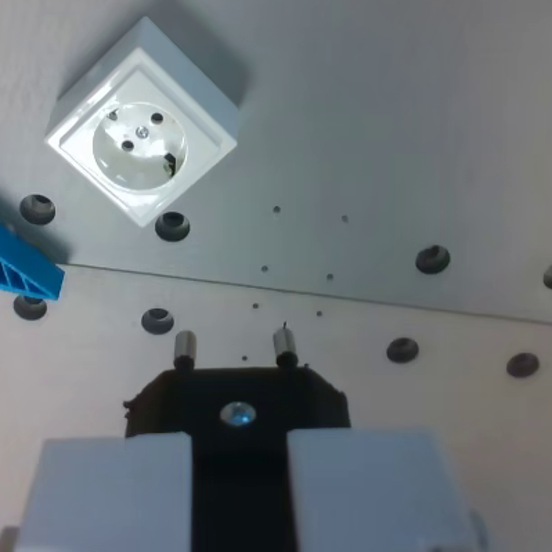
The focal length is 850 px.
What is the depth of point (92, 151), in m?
0.360
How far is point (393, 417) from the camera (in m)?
0.506
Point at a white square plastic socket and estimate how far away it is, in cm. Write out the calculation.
Position in the image: (143, 126)
Endpoints: (89, 179), (200, 71)
Apparent size = sqrt((200 - 89)^2 + (179 - 71)^2) = 155 px
Real size ≈ 7.1 cm
Distance from the camera = focal length * real size / apparent size = 850 * 7.1 / 155 = 38.9 cm
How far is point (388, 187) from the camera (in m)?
0.429
